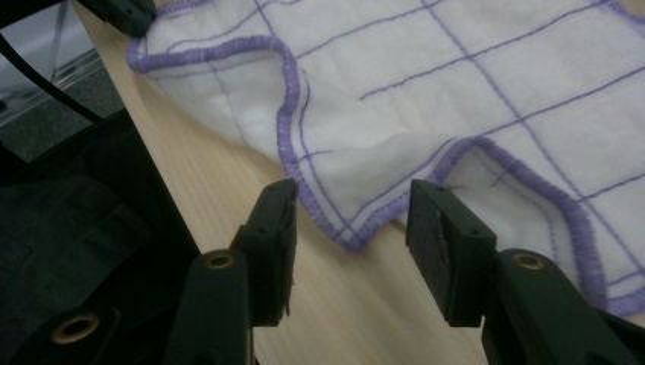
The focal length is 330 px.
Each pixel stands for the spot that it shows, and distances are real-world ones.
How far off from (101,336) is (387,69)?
177mm

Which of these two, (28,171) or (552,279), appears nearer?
(552,279)

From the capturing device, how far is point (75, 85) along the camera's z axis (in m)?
1.124

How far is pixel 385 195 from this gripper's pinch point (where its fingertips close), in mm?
37

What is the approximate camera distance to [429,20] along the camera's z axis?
7.78 inches

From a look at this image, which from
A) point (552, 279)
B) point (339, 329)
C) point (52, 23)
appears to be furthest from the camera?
point (52, 23)

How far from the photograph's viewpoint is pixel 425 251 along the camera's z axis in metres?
0.088

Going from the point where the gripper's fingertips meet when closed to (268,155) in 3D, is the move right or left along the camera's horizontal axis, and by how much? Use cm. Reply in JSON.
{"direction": "left", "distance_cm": 3.6}

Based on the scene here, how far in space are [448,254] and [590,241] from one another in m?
0.108

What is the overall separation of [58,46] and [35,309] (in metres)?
1.288

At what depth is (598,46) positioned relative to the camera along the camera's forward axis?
17.7cm

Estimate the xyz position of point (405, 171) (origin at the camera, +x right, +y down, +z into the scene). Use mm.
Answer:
(37, -5, 148)

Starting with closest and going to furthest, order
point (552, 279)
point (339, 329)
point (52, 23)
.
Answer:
point (552, 279) < point (339, 329) < point (52, 23)

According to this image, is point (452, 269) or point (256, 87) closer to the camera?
point (452, 269)

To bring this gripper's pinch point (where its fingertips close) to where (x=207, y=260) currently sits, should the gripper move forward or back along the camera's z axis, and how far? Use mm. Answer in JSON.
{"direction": "back", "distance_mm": 46}

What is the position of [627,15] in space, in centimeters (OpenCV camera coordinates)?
(16.9, -9.2, 18.3)

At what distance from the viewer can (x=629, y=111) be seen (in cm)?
16.1

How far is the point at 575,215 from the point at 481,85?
78mm

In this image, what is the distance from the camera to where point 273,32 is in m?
0.205

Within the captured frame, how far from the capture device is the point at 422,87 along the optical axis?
0.180 m

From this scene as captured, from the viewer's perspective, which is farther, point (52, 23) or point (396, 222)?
point (52, 23)

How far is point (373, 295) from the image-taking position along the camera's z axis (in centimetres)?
14.1

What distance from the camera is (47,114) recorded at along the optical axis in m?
1.065

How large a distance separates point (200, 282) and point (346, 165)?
97 millimetres

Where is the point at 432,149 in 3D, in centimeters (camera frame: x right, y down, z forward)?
(5.1, -1.5, 15.3)

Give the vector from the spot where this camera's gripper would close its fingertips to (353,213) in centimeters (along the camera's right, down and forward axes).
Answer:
(0.5, 0.7, 3.5)
